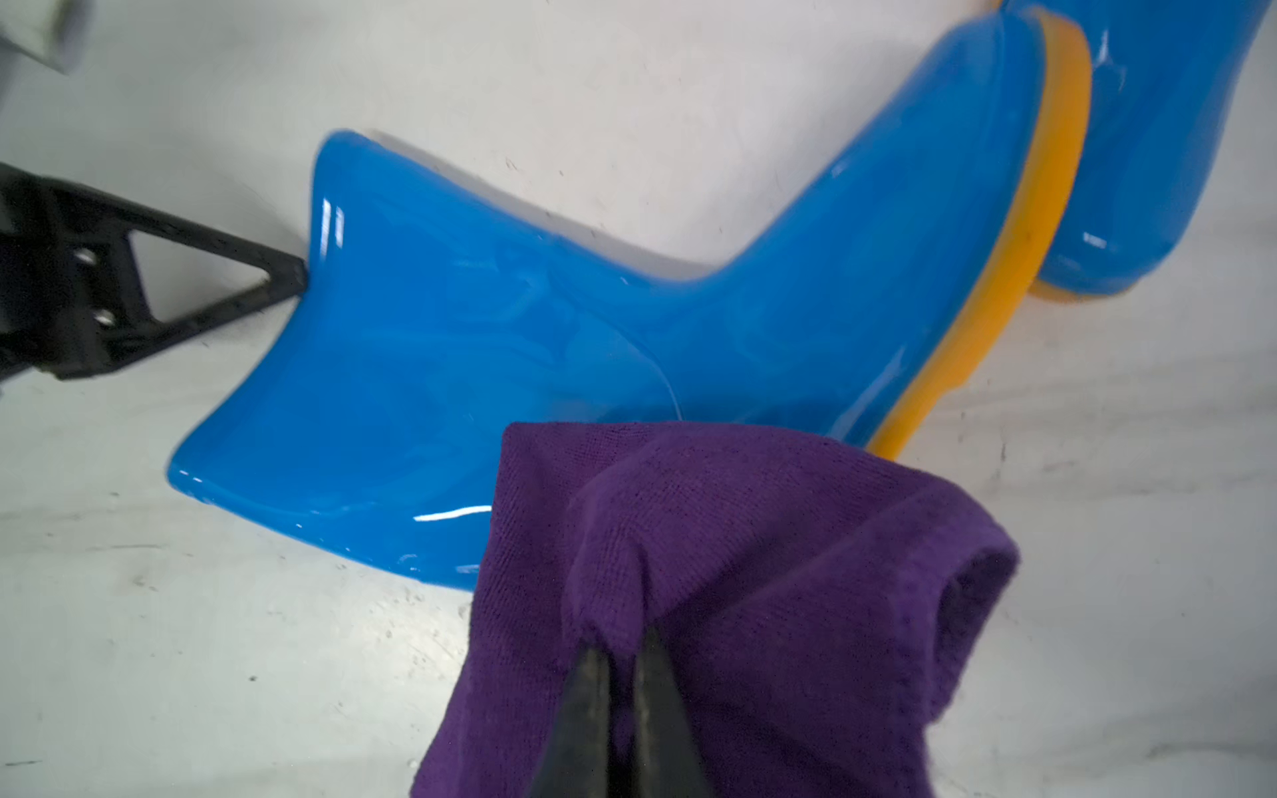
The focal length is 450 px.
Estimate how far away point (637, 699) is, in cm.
7.5
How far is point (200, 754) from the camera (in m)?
0.200
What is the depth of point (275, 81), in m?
0.248
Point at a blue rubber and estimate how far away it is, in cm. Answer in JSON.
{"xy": [463, 325], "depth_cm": 21.2}
